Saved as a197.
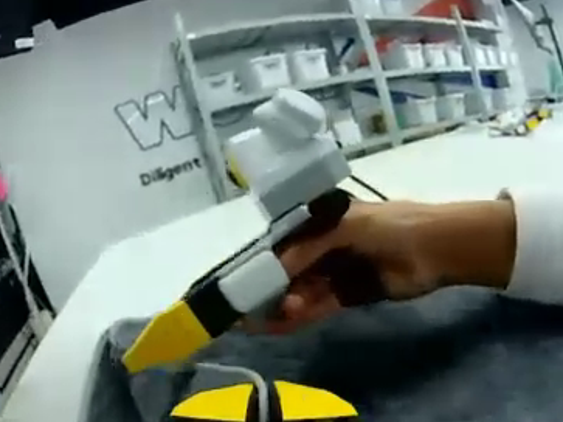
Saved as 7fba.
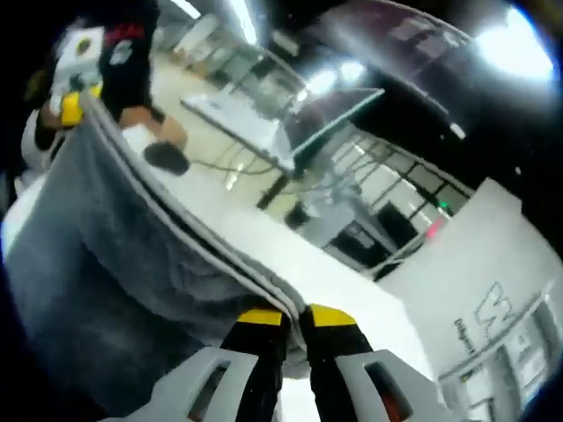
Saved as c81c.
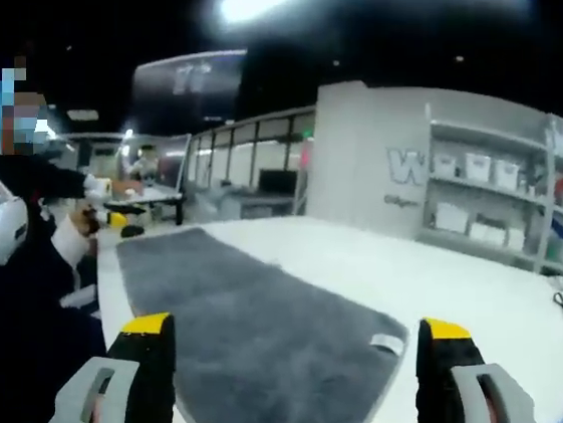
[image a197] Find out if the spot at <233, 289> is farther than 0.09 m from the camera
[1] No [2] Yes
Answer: [2]
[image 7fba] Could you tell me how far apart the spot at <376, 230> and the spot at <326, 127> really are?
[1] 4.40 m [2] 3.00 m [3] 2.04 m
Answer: [3]
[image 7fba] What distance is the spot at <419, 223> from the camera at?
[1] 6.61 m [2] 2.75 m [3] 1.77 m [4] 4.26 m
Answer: [2]
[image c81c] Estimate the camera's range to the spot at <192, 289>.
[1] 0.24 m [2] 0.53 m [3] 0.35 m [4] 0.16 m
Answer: [3]
